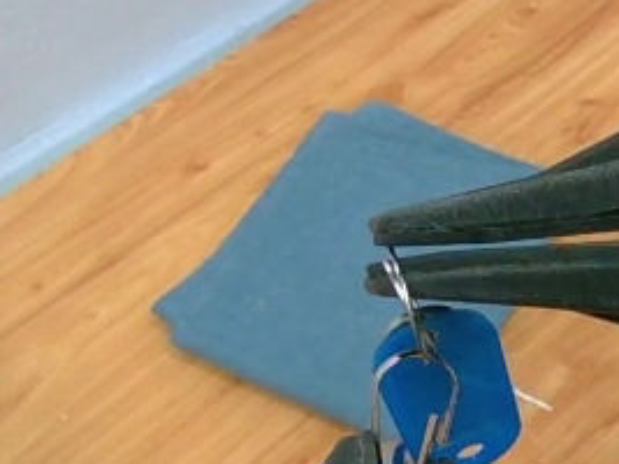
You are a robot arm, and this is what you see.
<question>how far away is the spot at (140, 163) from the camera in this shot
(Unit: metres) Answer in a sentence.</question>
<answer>The spot at (140, 163) is at a depth of 0.730 metres.</answer>
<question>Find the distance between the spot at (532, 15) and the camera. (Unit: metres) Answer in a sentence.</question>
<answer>In this image, the depth of the spot at (532, 15) is roughly 0.792 metres.</answer>
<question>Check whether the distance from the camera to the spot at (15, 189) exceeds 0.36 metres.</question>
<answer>Yes.</answer>
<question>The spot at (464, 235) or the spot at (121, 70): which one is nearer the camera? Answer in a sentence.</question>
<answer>Comparing the spot at (464, 235) with the spot at (121, 70), the nearer to the camera is the spot at (464, 235).</answer>
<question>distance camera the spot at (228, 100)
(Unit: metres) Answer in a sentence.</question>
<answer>The depth at the spot at (228, 100) is 0.766 metres.</answer>
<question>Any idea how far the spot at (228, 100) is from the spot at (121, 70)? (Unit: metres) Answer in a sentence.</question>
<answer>Going straight from the spot at (228, 100) to the spot at (121, 70) covers 0.093 metres.</answer>
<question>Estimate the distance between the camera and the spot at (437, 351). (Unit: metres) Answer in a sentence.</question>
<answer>Seen from the camera, the spot at (437, 351) lies at a depth of 0.147 metres.</answer>
